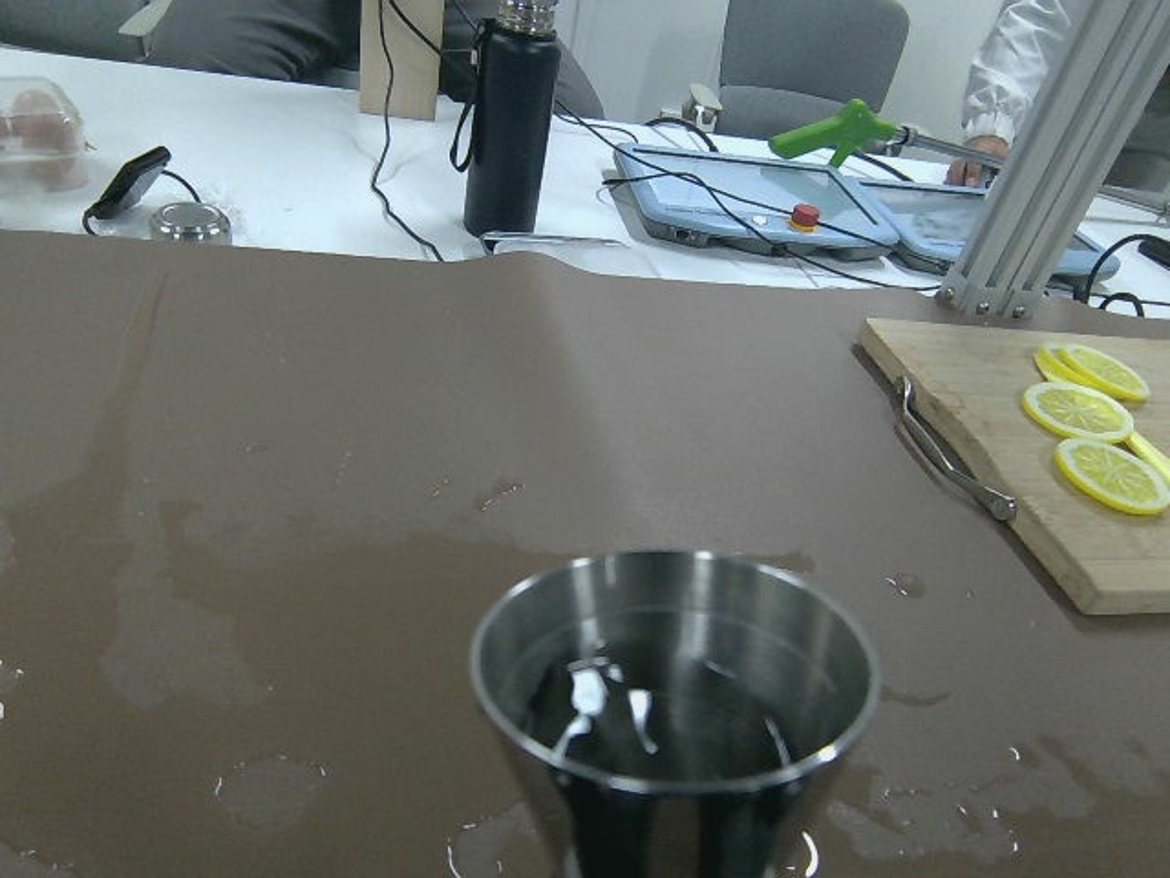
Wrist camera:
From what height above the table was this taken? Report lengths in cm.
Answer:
about 25.0 cm
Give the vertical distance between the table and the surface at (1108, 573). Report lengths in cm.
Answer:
about 1.7 cm
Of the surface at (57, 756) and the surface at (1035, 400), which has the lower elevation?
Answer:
the surface at (57, 756)
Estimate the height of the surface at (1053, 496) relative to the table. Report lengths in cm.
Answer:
about 1.6 cm
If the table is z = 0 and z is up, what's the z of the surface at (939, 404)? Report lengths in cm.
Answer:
about 1.5 cm
